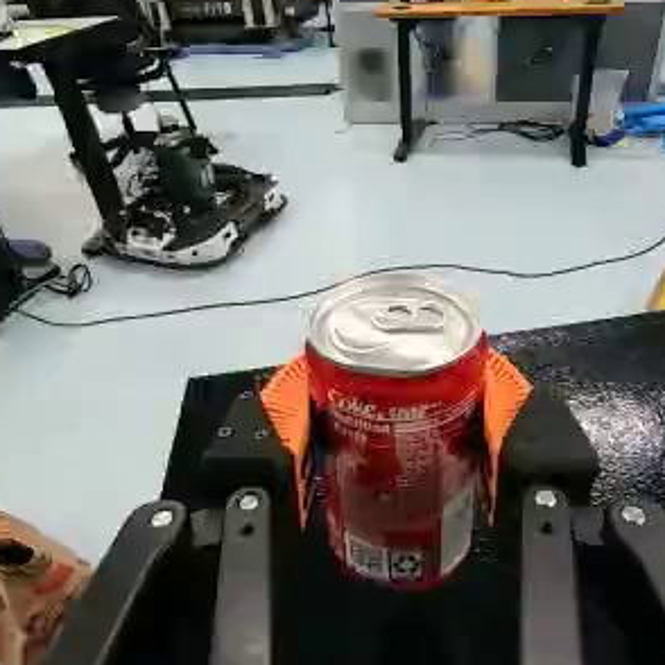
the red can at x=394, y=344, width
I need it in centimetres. 4.5
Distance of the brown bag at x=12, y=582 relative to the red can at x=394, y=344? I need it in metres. 0.948
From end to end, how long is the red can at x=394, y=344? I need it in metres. 0.114
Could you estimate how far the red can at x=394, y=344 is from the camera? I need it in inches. 6.4
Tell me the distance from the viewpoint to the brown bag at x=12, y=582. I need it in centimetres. 79.1
